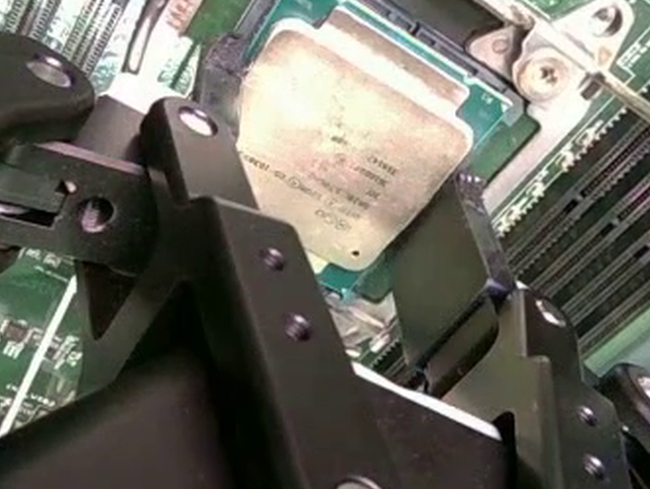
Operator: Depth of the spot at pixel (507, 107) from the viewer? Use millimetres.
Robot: 147 mm from the camera.
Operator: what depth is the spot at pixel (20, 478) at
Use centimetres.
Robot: Roughly 5.9 cm from the viewpoint.
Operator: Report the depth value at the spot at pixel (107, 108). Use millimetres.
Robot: Its depth is about 119 mm.
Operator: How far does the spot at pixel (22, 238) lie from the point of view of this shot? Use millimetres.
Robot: Roughly 103 mm.
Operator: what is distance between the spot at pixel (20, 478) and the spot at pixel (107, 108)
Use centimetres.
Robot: Looks like 7.2 cm.
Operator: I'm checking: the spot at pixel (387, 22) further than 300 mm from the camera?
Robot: No.
